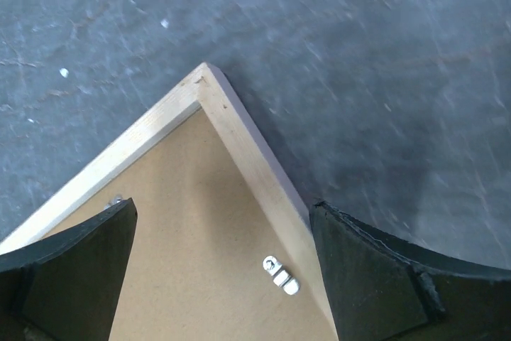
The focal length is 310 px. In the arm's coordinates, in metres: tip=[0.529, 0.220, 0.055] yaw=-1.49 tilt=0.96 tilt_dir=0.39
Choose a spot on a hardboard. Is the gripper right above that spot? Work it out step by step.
Hardboard: pixel (200, 294)
Going straight down, the gripper lands at: (244, 200)
Gap right in the picture ~ -0.031 m
Gap up in the picture ~ -0.061 m
Picture right, in the arm's axes = (cos(yaw), sin(yaw)) = (cos(-1.49), sin(-1.49)) = (0.081, -0.997)
Picture up, in the arm's axes = (-sin(yaw), cos(yaw)) = (0.997, 0.081)
Move = gap right * picture right + gap up * picture up = -0.031 * (0.081, -0.997) + (-0.061) * (0.997, 0.081) = (-0.063, 0.026) m
New position = tip + move = (0.529, 0.220) + (-0.063, 0.026) = (0.466, 0.246) m
Length of the move = sqrt((-0.063)**2 + 0.026**2) = 0.068 m
Lined up (within 0.02 m)? 0.068 >= 0.02, so no
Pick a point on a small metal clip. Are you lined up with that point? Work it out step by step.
Small metal clip: pixel (285, 282)
Going straight down, the gripper lands at: (244, 200)
Gap right in the picture ~ 0.024 m
Gap up in the picture ~ -0.044 m
Picture right, in the arm's axes = (cos(yaw), sin(yaw)) = (cos(-1.49), sin(-1.49)) = (0.081, -0.997)
Picture up, in the arm's axes = (-sin(yaw), cos(yaw)) = (0.997, 0.081)
Move = gap right * picture right + gap up * picture up = 0.024 * (0.081, -0.997) + (-0.044) * (0.997, 0.081) = (-0.042, -0.027) m
New position = tip + move = (0.529, 0.220) + (-0.042, -0.027) = (0.487, 0.193) m
Length of the move = sqrt((-0.042)**2 + (-0.027)**2) = 0.050 m
Lined up (within 0.02 m)? 0.050 >= 0.02, so no
